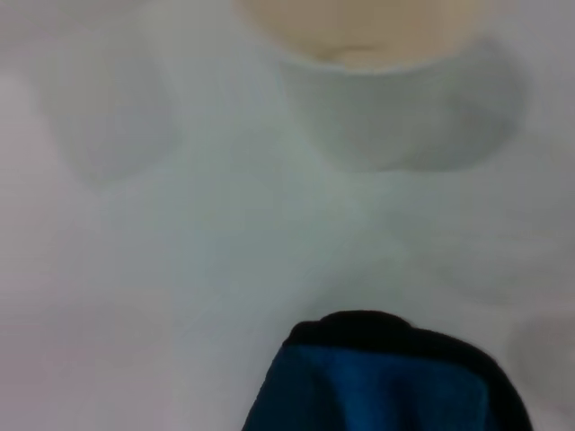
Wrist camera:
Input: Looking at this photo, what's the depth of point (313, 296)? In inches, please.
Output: 7.4
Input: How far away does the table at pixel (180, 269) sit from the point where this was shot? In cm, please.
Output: 19.6
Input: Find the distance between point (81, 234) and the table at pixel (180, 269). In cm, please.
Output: 4.0
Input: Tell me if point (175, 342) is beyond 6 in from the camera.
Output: Yep.
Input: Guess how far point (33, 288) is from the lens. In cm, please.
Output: 19.8
